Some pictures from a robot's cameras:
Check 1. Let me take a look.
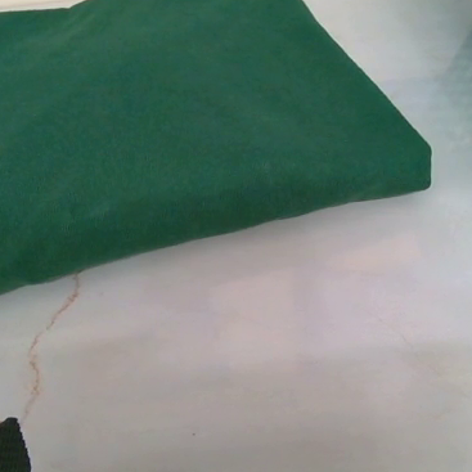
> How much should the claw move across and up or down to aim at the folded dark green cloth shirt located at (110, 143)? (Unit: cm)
6.6 cm left, 2.4 cm up
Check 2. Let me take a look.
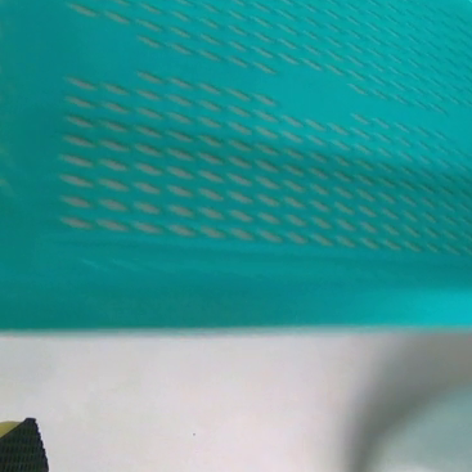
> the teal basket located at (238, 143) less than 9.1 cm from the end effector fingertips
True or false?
False
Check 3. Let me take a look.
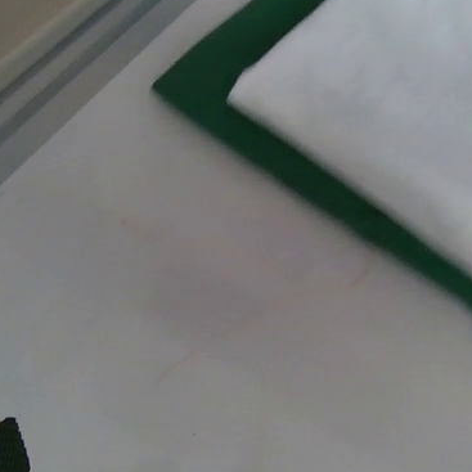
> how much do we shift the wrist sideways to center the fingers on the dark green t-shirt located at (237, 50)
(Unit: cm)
1.8 cm left
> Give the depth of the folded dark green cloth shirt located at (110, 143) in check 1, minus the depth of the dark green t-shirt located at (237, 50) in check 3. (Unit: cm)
-8.4 cm
